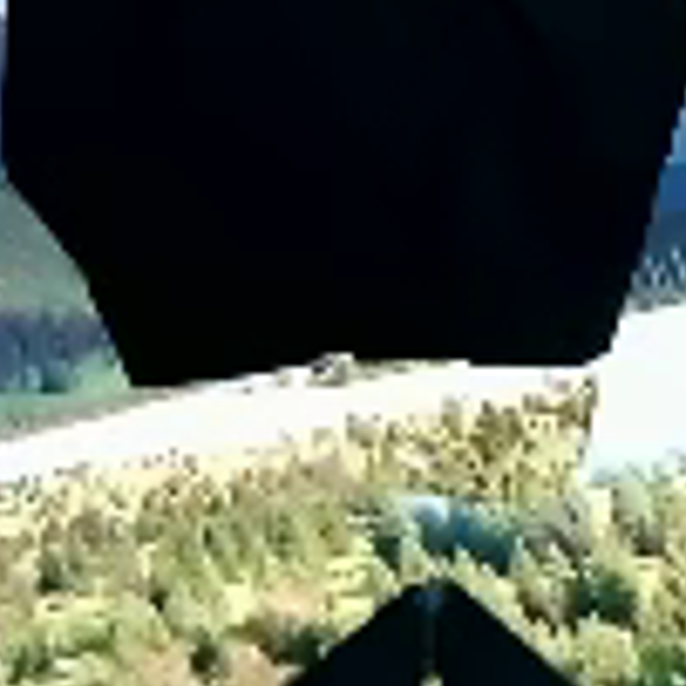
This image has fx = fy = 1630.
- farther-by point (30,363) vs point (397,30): 3.7 in
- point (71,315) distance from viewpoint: 24.1 in
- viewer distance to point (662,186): 24.4 in
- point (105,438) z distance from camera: 23.1 in
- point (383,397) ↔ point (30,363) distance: 5.2 in
